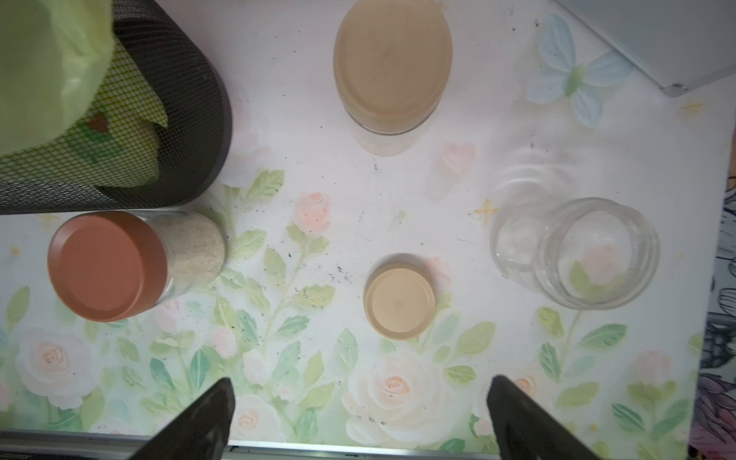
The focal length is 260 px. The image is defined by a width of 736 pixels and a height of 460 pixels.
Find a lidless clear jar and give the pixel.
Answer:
(577, 251)

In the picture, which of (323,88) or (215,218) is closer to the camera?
(323,88)

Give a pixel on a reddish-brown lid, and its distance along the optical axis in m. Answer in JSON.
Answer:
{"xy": [107, 266], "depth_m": 0.198}

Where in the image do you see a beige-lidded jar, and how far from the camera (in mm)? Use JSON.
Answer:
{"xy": [392, 67], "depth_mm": 179}

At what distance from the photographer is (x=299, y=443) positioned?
339 millimetres

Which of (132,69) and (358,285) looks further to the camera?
(358,285)

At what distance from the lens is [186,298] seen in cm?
32.2

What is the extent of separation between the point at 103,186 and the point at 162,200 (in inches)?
2.11

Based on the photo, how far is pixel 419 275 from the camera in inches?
11.40

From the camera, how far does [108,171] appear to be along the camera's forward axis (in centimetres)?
22.7

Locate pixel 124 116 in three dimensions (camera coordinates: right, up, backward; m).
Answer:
(-0.199, 0.097, -0.216)

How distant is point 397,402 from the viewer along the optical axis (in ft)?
1.078

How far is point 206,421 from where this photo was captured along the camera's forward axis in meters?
0.077

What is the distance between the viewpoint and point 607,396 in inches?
12.61

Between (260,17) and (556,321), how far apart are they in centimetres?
47.3

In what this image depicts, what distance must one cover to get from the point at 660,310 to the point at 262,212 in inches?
19.17

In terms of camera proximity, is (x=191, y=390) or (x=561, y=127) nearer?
(x=561, y=127)

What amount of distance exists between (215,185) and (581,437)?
0.543 m

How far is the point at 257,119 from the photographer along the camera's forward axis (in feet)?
0.973

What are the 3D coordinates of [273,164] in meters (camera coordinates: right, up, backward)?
(-0.104, 0.082, -0.301)
